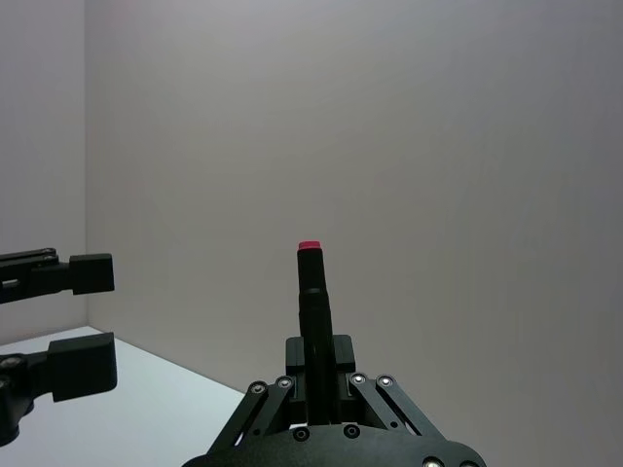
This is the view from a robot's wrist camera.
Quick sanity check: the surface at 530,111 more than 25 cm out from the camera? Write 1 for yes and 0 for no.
1
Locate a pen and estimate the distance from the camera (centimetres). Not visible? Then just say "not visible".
312,298, 16.1 cm
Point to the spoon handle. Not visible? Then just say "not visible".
not visible
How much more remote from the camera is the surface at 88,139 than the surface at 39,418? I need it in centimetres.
approximately 33.5 cm
